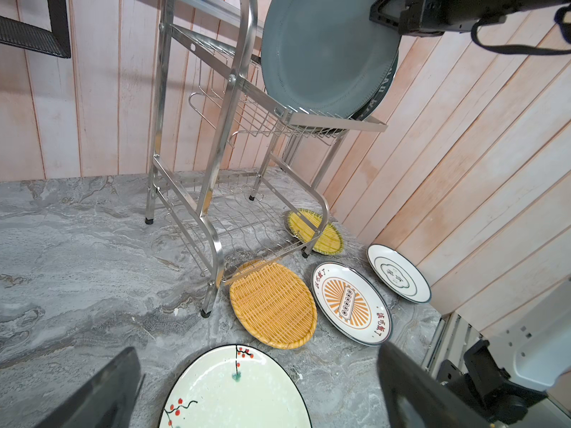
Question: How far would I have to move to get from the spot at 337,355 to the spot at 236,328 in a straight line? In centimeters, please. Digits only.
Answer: 19.9

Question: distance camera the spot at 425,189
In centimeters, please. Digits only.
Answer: 76.2

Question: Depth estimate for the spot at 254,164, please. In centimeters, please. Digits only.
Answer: 90.4

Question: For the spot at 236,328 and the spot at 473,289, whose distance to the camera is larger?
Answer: spot at 473,289

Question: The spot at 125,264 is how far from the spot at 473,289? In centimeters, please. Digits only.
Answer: 87.0

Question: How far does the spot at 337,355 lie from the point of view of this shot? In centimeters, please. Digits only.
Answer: 45.5

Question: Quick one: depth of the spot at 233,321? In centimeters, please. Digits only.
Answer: 40.6

